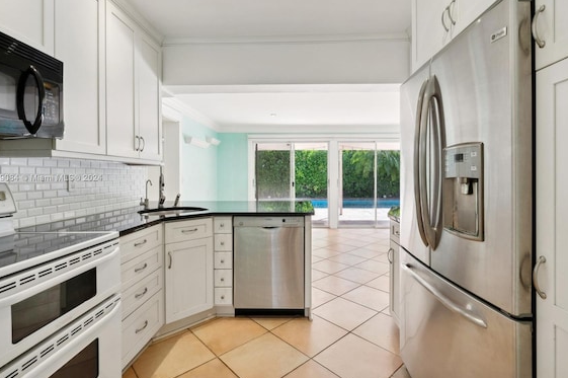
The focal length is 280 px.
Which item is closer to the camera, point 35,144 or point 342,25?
point 35,144

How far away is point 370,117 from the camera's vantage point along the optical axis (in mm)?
5625

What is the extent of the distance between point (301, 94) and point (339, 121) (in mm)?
2207

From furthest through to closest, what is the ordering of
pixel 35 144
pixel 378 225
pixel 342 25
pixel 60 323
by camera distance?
pixel 378 225, pixel 342 25, pixel 35 144, pixel 60 323

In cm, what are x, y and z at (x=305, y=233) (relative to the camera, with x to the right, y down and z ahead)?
(19, 37, 242)

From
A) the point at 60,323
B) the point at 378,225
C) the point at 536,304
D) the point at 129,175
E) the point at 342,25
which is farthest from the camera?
the point at 378,225

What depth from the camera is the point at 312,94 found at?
409 cm

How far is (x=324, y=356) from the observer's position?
1949 millimetres

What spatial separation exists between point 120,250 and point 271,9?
1951mm

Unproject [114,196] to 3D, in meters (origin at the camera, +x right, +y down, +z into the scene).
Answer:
(-1.45, 0.05, 2.51)

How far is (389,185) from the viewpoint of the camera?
672 centimetres

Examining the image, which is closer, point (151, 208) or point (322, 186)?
point (151, 208)

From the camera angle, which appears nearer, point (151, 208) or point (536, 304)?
point (536, 304)

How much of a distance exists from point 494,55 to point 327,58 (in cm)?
181

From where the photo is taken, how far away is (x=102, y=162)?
2331 millimetres

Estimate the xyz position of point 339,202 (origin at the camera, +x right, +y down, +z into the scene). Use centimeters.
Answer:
(138, 31, 690)

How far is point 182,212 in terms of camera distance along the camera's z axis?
8.52 ft

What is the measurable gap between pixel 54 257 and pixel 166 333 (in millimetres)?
1385

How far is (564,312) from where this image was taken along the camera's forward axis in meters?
0.77

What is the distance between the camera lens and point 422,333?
55.7 inches

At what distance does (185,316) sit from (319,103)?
3616 millimetres

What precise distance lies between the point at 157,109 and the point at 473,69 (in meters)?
2.47

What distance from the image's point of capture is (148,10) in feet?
7.17
